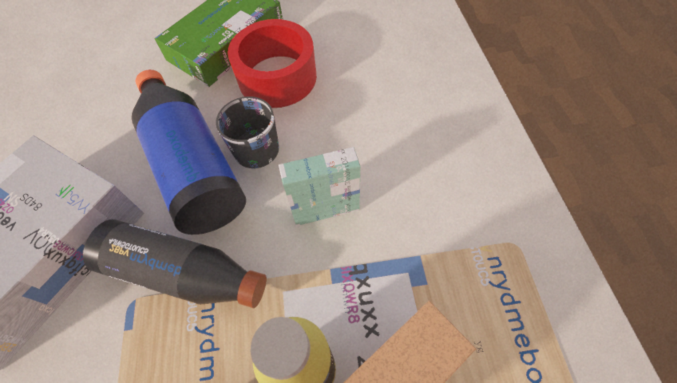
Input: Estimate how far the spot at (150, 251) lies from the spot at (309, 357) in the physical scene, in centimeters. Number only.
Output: 18.9
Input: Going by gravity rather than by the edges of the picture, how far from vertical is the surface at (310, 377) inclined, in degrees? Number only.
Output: 21
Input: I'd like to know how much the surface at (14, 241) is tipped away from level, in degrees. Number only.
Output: 0
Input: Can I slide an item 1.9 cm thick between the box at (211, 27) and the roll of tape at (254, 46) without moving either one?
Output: Nope
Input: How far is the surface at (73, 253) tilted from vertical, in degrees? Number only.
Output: 0
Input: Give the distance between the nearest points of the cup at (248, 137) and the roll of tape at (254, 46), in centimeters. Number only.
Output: 3.2
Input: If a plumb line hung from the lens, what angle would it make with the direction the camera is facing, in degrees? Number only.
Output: 29
